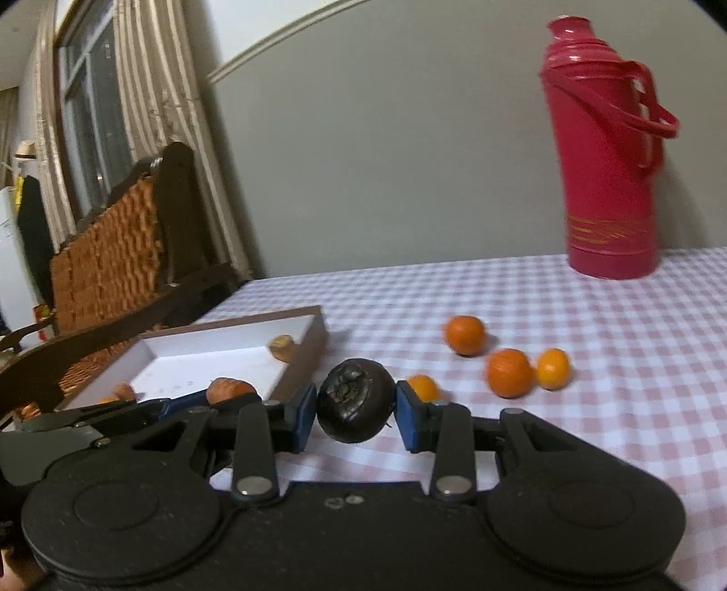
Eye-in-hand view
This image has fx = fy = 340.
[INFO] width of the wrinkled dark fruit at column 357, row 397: 3cm
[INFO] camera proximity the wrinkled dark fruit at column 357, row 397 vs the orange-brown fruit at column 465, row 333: The wrinkled dark fruit
